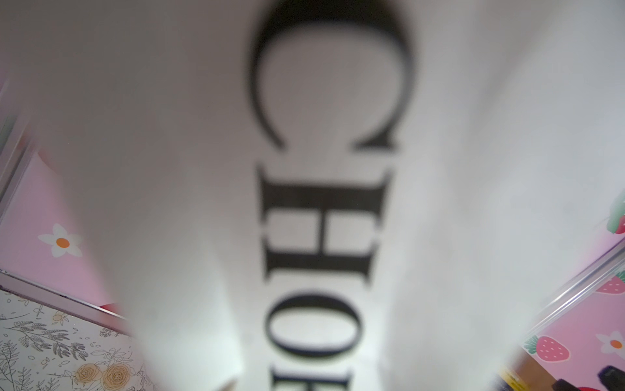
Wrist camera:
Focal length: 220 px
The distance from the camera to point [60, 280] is 0.398 metres.
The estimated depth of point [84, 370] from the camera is 0.344 metres.
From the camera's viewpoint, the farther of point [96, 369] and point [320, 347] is point [96, 369].
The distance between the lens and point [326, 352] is 0.066 metres.
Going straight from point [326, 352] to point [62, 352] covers 0.506 metres.
